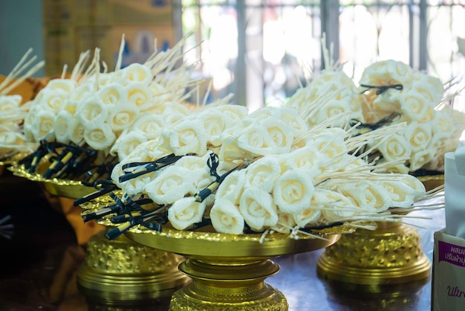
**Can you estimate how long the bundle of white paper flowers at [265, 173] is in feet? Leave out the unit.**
1.1

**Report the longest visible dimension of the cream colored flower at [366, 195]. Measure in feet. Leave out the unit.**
0.2

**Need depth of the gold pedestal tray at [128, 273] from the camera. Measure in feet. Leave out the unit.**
5.1

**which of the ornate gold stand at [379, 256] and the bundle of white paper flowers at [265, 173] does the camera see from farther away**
ornate gold stand

